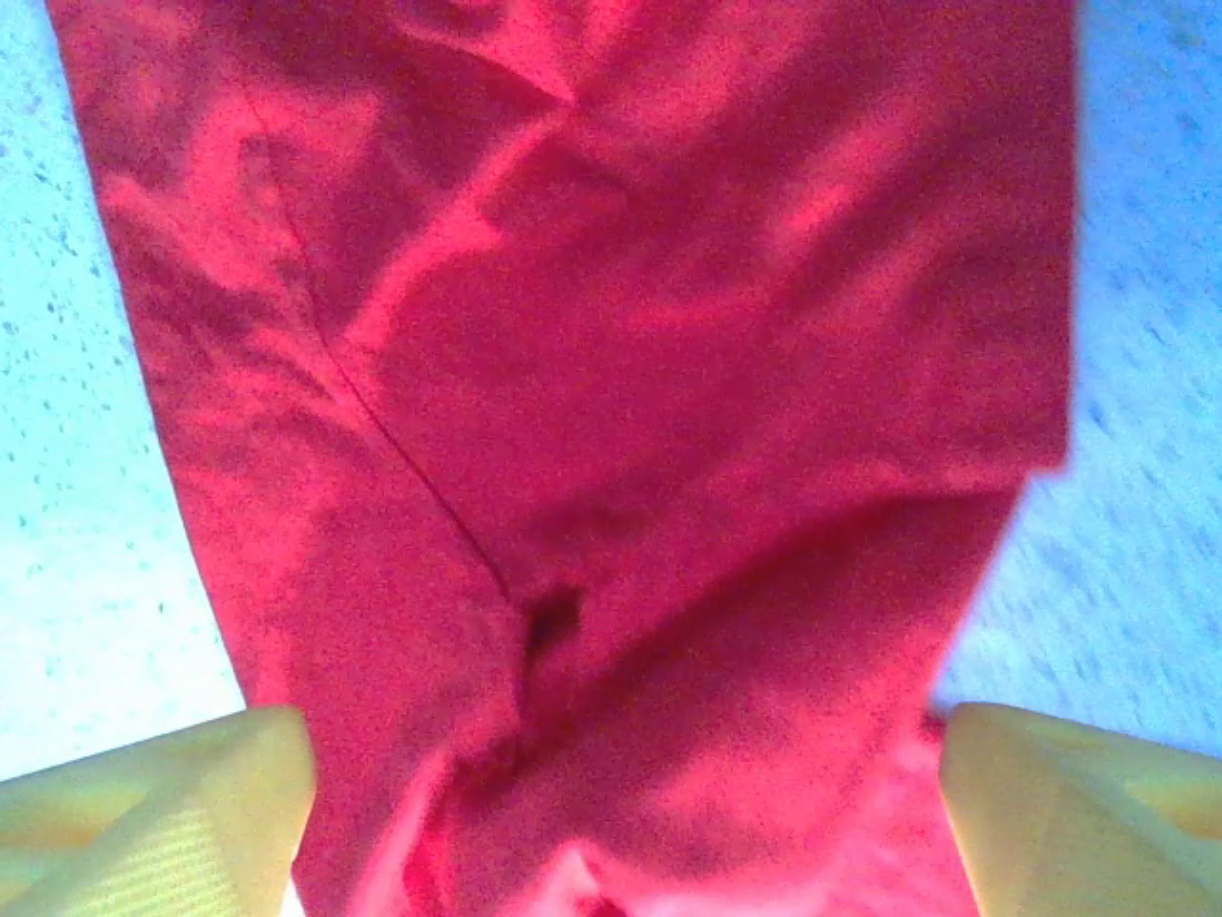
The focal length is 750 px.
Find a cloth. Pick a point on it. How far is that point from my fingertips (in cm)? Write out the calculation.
Where the fingertips would meet: pixel (625, 744), depth ~ 9.3 cm
Cloth: pixel (631, 344), depth ~ 18.5 cm
Ahead = object depth - fingertip depth = 18.5 - 9.3 = 9.2 cm
Right of the fingertips ~ 0.3 cm
Down from the fingertips ~ -6.5 cm
Distance = sqrt(ahead**2 + right**2 + down**2) = sqrt(9.2**2 + 0.3**2 + (-6.5)**2) = 11.3 cm
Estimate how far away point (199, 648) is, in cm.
23.7
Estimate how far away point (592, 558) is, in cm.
19.0
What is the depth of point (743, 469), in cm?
18.1
